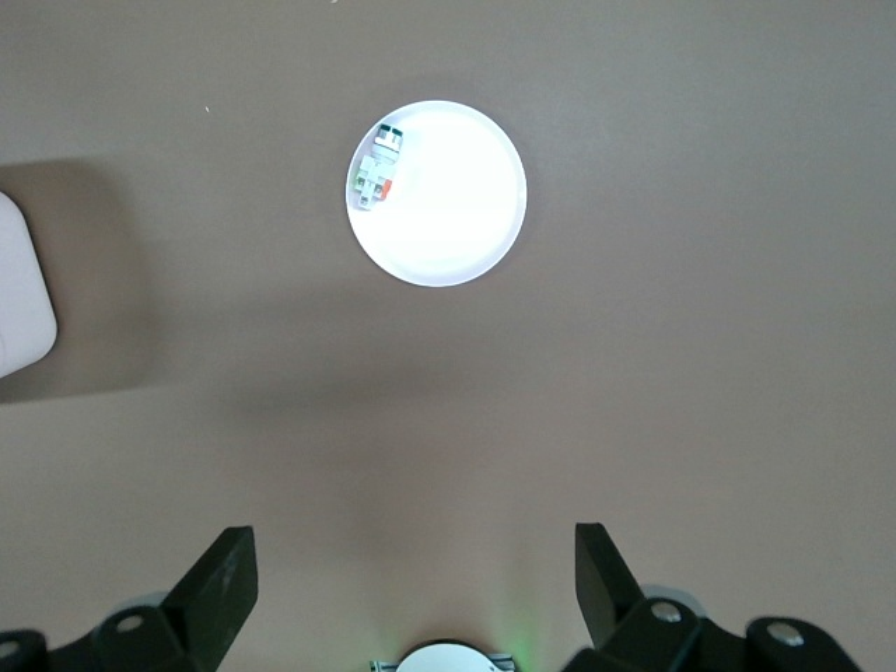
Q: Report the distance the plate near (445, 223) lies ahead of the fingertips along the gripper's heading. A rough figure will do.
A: about 42 centimeters
